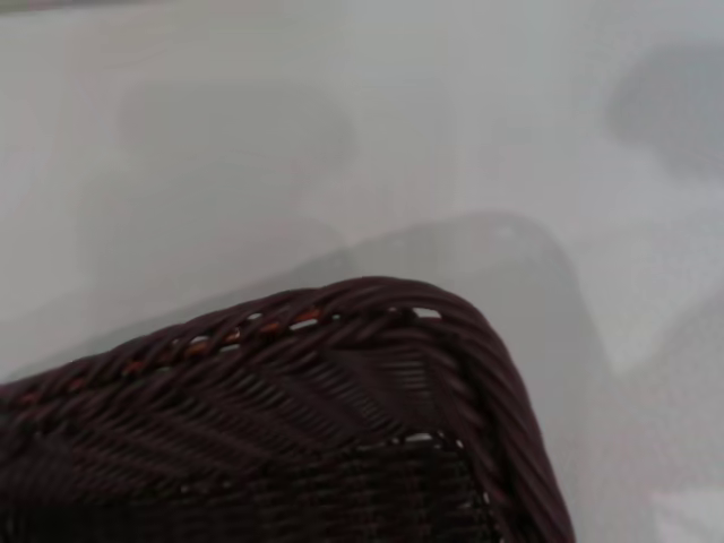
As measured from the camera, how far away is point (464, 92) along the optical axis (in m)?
0.332

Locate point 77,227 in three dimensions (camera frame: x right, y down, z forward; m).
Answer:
(-0.151, -0.023, 0.356)

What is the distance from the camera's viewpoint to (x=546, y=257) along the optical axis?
0.319 meters

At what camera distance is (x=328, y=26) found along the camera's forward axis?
34.3 centimetres

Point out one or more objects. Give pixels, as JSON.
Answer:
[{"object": "basket", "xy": [341, 373]}]

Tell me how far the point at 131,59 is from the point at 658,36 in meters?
0.261

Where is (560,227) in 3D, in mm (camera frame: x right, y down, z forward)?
(89, -21, 319)

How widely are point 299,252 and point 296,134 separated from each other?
60 millimetres

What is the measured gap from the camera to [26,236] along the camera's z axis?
35.7 centimetres

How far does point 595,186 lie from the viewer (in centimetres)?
32.0

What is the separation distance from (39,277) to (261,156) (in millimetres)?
130

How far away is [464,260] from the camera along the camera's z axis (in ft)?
1.063

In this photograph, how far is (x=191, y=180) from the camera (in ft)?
1.144

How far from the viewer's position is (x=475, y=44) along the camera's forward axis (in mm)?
332

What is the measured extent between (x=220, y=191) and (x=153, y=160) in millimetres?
40
